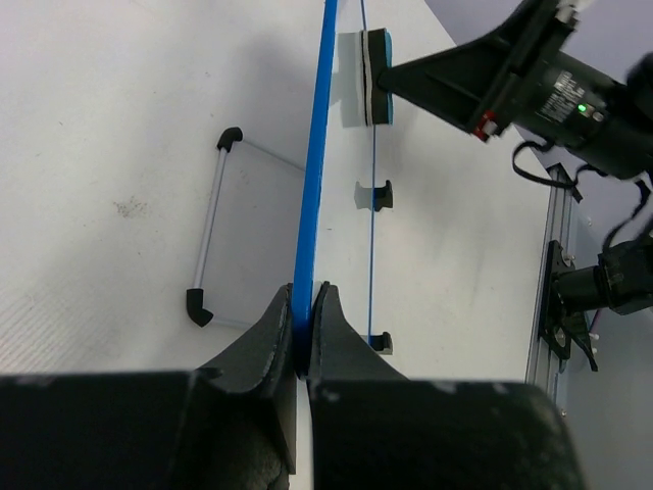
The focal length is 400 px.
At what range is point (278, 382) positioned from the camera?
7.1 centimetres

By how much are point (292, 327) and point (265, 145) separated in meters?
0.267

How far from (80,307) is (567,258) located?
69.8 centimetres

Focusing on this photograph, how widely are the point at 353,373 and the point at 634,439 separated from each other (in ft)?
2.592

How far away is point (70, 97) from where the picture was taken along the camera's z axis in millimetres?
255

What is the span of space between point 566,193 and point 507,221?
0.295 metres

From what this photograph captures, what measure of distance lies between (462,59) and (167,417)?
311mm

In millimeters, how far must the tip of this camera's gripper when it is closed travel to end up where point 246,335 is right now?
54

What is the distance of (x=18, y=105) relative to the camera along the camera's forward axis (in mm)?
236

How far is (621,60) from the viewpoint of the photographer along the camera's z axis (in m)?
0.631

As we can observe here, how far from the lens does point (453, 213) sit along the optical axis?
0.499 metres

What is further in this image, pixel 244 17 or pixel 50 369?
pixel 244 17

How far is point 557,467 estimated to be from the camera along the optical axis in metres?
0.028

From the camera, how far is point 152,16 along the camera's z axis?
31.2 cm

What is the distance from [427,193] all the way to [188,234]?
0.299 meters

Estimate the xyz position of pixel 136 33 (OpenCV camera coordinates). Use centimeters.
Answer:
(-14.2, -16.3, 29.9)

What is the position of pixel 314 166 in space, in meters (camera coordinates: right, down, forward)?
(-0.003, -0.028, 0.138)

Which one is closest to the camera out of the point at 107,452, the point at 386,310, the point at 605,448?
the point at 107,452

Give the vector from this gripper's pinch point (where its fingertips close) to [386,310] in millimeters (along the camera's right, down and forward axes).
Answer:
(62, 40, 224)

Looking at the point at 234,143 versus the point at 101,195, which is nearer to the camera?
the point at 101,195

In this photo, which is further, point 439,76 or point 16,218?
point 439,76

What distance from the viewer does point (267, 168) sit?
0.338 m

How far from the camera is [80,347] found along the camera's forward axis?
0.218m

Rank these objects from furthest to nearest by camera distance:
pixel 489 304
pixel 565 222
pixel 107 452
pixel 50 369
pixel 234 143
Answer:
1. pixel 565 222
2. pixel 489 304
3. pixel 234 143
4. pixel 50 369
5. pixel 107 452

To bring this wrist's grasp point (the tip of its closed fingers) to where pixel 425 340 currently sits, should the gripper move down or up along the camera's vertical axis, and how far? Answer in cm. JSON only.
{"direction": "down", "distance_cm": 7.2}

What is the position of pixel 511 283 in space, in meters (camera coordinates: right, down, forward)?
(0.252, 0.045, 0.538)

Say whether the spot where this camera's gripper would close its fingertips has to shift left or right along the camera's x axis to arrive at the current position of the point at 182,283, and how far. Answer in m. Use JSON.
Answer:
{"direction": "left", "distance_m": 0.089}
